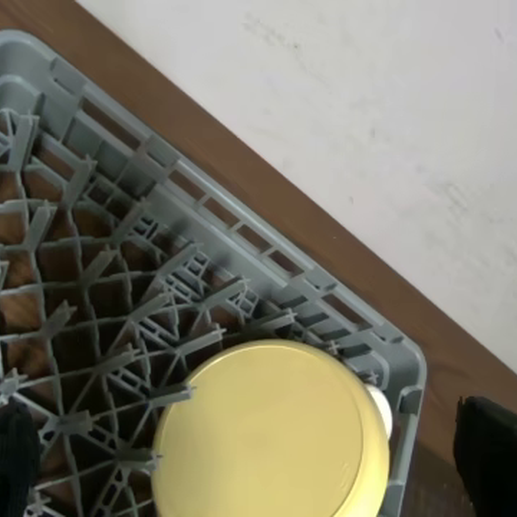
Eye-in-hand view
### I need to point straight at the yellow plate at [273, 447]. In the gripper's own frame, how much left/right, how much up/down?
Right 2.4cm, down 19.6cm

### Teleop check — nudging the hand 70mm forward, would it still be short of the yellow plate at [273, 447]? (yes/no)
Yes

